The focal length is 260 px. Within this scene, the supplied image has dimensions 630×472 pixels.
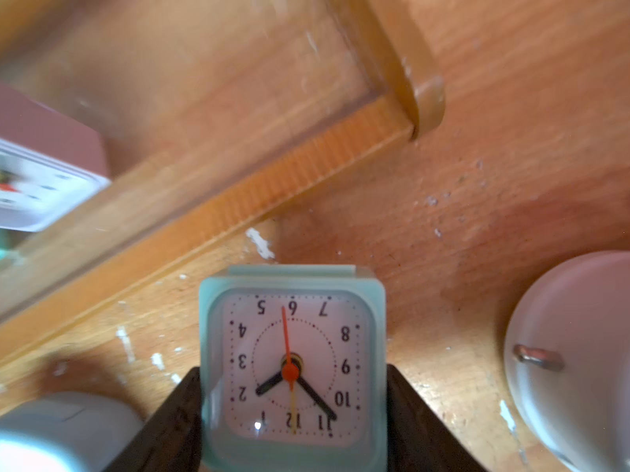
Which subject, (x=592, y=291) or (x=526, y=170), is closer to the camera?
(x=592, y=291)

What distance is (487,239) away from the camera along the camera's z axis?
0.430 feet

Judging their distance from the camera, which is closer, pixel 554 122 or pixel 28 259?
pixel 554 122

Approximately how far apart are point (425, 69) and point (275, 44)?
90mm

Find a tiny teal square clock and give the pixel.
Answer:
(292, 326)

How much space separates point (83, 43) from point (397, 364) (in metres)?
0.269

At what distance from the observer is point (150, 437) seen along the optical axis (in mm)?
62

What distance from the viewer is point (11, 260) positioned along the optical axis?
0.537ft

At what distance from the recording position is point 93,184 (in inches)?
5.21

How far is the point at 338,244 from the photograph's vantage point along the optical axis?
142 mm

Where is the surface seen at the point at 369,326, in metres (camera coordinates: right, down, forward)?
(0.015, 0.024, 0.078)

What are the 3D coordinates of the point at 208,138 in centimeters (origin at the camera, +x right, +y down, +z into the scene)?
(-6.3, -5.4, 15.0)

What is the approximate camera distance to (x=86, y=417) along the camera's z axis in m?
0.134

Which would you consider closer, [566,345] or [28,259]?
[566,345]

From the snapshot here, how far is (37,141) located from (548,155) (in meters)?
0.227

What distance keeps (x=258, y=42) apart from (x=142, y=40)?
7.9 cm

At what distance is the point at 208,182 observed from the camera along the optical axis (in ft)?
0.491

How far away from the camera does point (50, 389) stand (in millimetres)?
161
